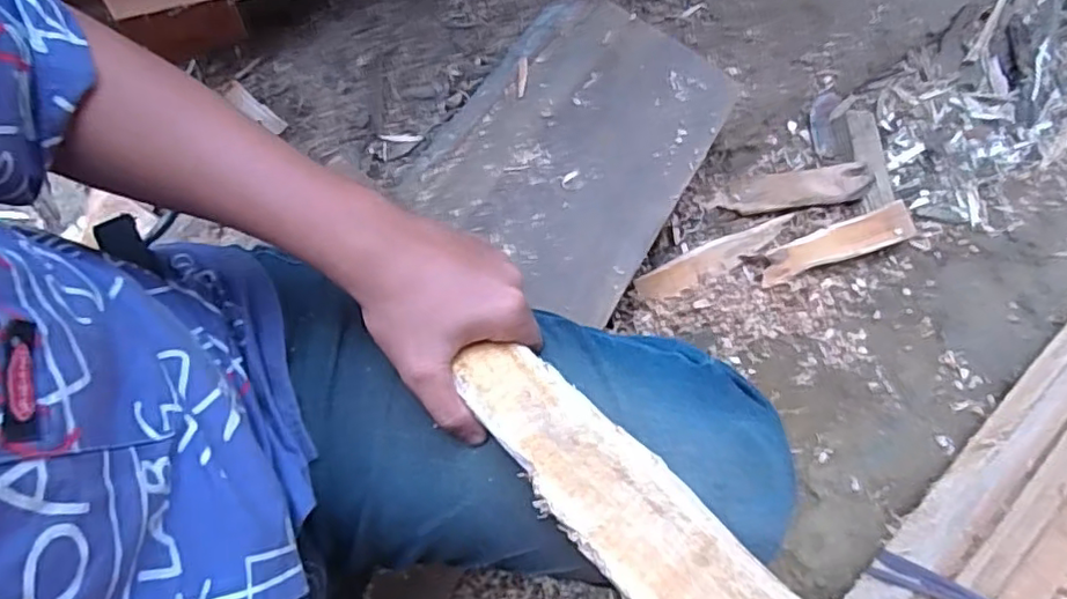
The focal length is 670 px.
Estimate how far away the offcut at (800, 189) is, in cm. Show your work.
Opposite edges: (705, 205), (874, 178)
Actual size ≈ 26.8 cm
Size in pixels = √((874 − 705)² + (205 − 178)²) = 171 px
Distance from the camera = focal length × actual size / size in pixels = 670 × 26.8 / 171 = 105.0 cm
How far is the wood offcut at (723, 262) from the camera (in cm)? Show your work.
Opposite edges: (636, 296), (793, 217)
Actual size ≈ 26.9 cm
Size in pixels = √((793 − 636)² + (296 − 217)²) = 176 px
Distance from the camera = focal length × actual size / size in pixels = 670 × 26.9 / 176 = 102.4 cm
